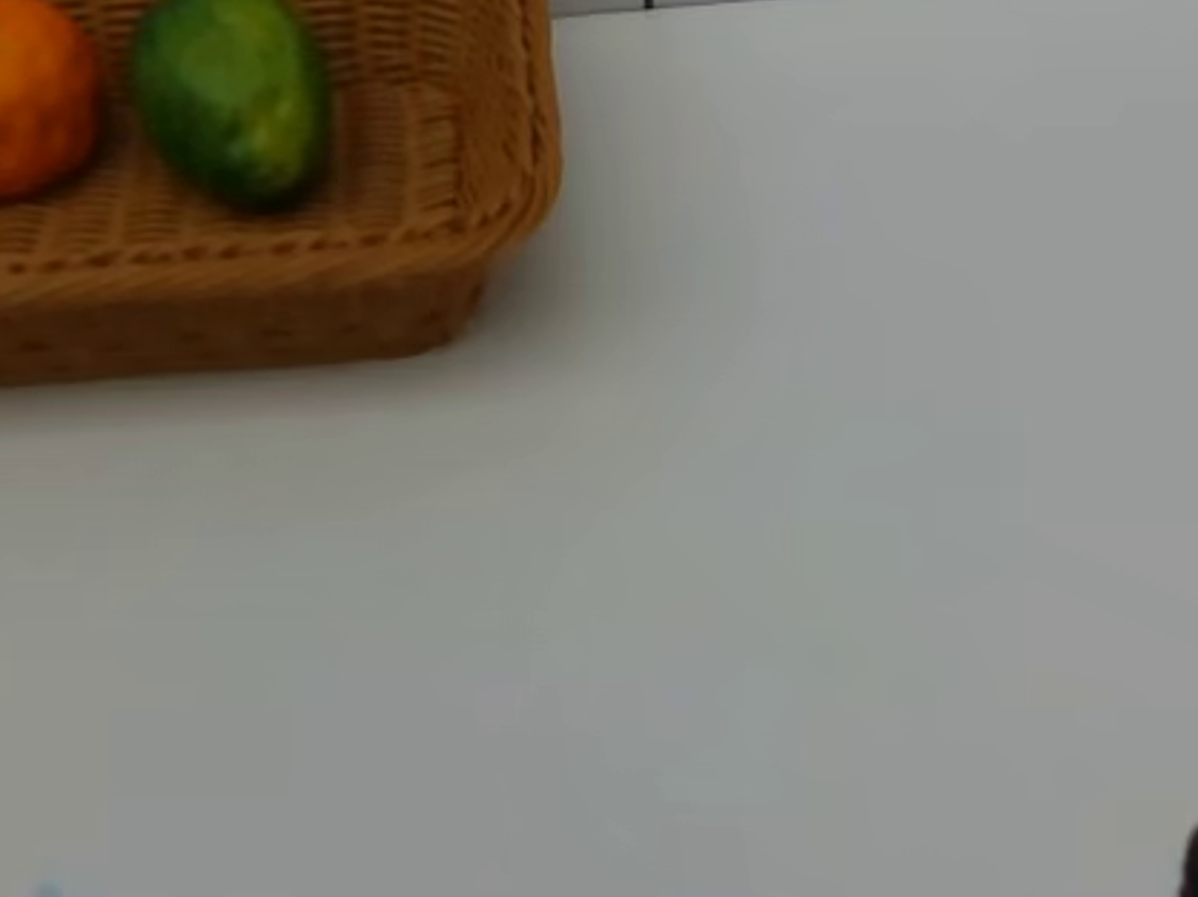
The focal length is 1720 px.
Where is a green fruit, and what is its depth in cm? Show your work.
Pixel: (230, 78)
Edge pixels: (136, 93), (331, 93)
Span in pixels = 331 - 136 = 195 px
Physical span ≈ 6.4 cm
Depth = focal length * physical span / span in pixels = 1720 * 6.4 / 195 = 56.5 cm
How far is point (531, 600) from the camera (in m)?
0.466
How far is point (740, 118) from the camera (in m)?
0.611
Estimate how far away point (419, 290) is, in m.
0.494
